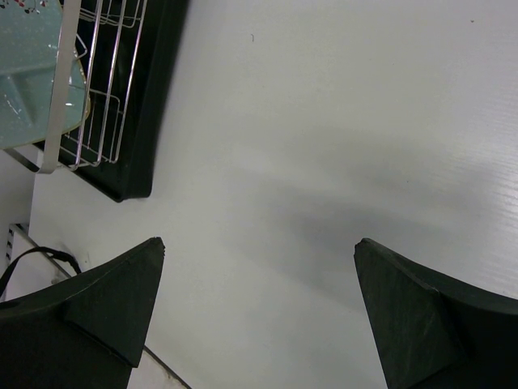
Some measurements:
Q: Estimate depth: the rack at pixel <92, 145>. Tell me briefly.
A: About 41 cm.
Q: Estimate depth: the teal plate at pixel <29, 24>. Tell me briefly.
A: 31 cm, roughly.
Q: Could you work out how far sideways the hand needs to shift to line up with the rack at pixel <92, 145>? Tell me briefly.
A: 22 cm to the left, approximately.
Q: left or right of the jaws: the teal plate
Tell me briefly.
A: Left!
